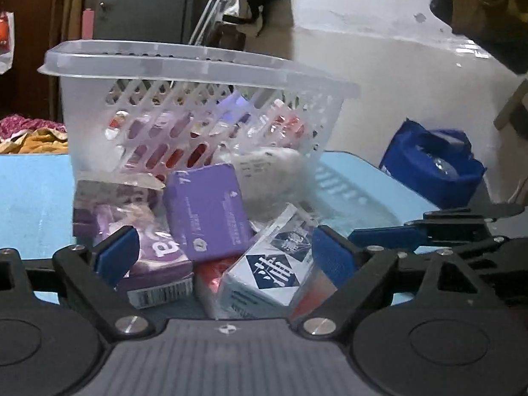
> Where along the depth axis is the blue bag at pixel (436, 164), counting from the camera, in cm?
63.1 centimeters.
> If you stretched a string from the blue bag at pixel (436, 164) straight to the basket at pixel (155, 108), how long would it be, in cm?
68.8 centimeters.
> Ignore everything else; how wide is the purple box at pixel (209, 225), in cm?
4.4 centimeters.
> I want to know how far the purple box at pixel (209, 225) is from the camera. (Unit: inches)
6.8 inches.
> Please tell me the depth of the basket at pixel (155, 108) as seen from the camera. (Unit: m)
0.220 meters.
